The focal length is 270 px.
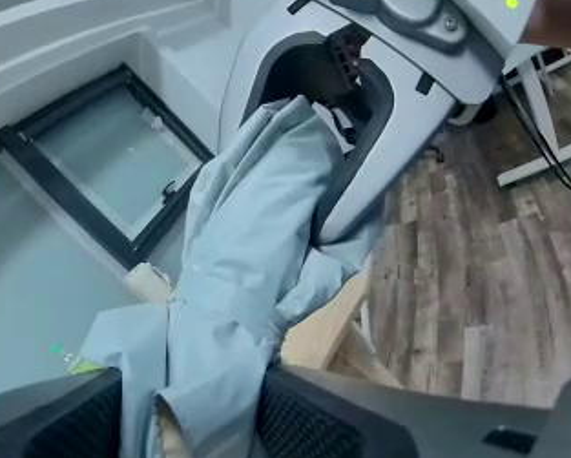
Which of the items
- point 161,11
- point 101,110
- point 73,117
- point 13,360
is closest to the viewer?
point 13,360

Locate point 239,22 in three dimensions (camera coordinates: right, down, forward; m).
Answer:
(-0.252, -1.679, 1.934)

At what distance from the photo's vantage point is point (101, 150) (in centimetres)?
120.9

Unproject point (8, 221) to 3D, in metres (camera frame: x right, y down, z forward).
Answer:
(-1.177, -0.030, 0.784)

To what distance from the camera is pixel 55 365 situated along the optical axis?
81.8 cm

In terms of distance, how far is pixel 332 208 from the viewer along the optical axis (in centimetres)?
13.1

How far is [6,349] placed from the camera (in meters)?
0.670

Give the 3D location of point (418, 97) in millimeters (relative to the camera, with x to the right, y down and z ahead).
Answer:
(61, -55, 117)

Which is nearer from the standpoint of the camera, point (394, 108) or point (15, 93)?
point (394, 108)

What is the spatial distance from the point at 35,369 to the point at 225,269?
4.261ft

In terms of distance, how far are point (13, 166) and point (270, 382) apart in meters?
1.463

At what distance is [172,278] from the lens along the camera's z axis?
4.455 ft

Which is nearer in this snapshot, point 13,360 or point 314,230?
point 314,230

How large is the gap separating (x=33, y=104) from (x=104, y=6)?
0.702 meters

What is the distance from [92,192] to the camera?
112.0cm

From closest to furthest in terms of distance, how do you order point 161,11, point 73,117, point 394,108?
1. point 394,108
2. point 73,117
3. point 161,11

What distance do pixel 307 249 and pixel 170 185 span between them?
1530 mm

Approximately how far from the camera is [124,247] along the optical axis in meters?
1.136

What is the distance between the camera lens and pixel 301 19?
0.120 meters

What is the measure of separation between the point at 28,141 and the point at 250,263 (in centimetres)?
141.2

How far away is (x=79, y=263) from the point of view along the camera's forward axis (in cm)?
101.1

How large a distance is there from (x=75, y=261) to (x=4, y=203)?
0.444 metres

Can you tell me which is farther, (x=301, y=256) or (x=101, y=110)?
(x=101, y=110)
